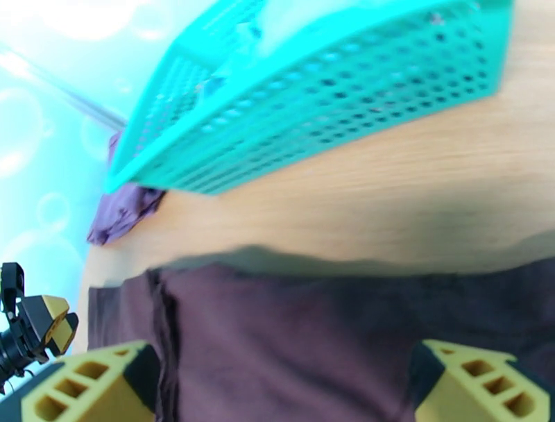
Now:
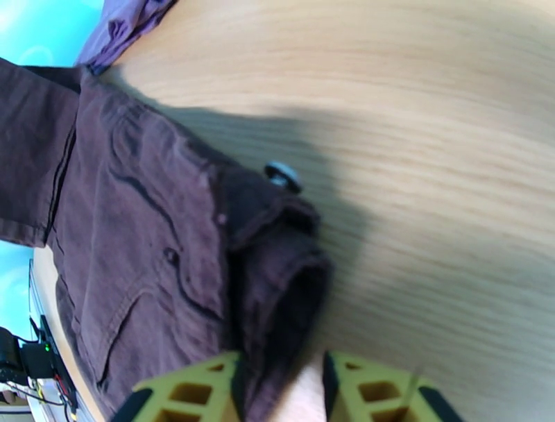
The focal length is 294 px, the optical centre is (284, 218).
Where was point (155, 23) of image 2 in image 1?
[154, 209]
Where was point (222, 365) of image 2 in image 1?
on the gripper
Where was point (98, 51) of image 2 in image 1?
[112, 222]
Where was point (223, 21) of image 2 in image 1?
[201, 228]
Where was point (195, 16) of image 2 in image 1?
[183, 214]
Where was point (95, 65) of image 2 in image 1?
[112, 232]
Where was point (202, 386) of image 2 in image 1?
on the gripper
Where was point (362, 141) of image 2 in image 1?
hidden
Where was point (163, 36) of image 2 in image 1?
[162, 225]
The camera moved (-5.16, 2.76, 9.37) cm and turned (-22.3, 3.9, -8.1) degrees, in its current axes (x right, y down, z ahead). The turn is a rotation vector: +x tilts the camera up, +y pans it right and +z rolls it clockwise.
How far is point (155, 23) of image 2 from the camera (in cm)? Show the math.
In image 1: (154, 209)
Lens distortion: too large to triangulate
Estimated depth ≈ 22.3 cm
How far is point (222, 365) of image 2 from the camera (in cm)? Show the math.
In image 1: it moves with the camera, so can't triangulate
Estimated depth ≈ 7.8 cm
